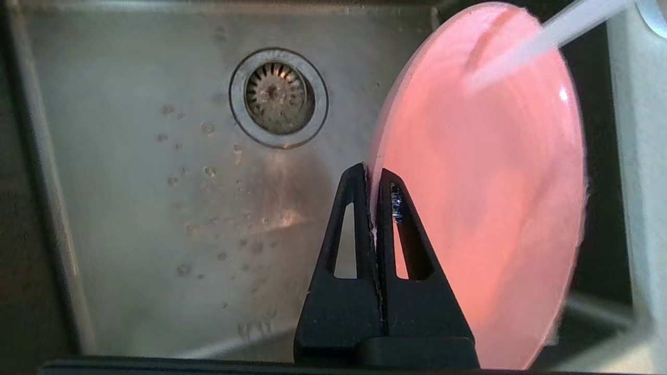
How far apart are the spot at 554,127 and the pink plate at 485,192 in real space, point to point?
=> 6.0 cm
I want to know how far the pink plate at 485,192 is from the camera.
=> 20.1 cm
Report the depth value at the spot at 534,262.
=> 21.0 cm
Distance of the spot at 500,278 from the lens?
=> 20.7 cm
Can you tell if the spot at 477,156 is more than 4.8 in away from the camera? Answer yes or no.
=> yes
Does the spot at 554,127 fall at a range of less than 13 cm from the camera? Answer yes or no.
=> no
